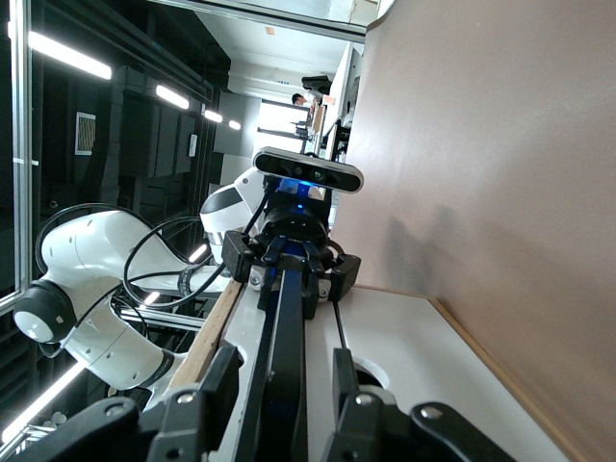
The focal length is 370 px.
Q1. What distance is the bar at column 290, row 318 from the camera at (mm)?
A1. Roughly 192 millimetres

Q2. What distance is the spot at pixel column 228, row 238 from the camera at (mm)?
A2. Roughly 338 millimetres

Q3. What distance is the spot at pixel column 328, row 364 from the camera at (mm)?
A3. Roughly 226 millimetres

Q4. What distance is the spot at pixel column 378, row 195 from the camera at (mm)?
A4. Roughly 730 millimetres

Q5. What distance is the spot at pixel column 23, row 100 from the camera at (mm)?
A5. Roughly 1298 millimetres

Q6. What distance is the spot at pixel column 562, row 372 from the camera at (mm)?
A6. Roughly 209 millimetres

